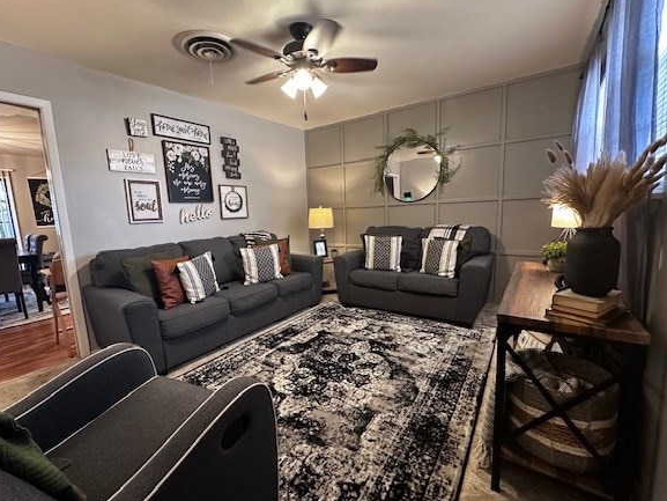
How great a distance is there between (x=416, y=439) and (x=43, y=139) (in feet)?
10.9

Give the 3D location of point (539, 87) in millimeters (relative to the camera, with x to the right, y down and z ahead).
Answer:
(2029, -1610, 3149)

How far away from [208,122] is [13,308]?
12.2 feet

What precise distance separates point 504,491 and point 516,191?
290cm

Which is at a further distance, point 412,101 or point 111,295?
point 412,101

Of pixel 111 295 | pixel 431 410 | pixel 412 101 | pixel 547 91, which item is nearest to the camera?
pixel 431 410

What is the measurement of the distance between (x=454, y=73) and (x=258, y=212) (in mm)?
2710

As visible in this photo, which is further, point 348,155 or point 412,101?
point 348,155

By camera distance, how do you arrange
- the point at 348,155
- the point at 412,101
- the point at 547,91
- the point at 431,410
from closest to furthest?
1. the point at 431,410
2. the point at 547,91
3. the point at 412,101
4. the point at 348,155

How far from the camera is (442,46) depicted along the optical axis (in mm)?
2474

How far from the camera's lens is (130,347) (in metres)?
1.29

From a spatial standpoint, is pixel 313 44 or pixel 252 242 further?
pixel 252 242

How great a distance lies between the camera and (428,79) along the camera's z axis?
3.09m

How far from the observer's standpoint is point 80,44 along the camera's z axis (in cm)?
222

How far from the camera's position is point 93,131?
2622 millimetres

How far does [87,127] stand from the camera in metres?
2.59

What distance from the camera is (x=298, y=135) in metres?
4.72

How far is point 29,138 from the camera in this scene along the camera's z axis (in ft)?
14.6

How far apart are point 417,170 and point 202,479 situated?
12.4 feet

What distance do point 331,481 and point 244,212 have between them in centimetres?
322

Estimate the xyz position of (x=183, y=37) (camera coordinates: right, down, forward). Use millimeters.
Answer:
(-1064, -1500, 2195)

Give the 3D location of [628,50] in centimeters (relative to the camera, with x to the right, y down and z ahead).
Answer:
(127, -86, 138)

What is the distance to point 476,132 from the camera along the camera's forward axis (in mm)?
3507
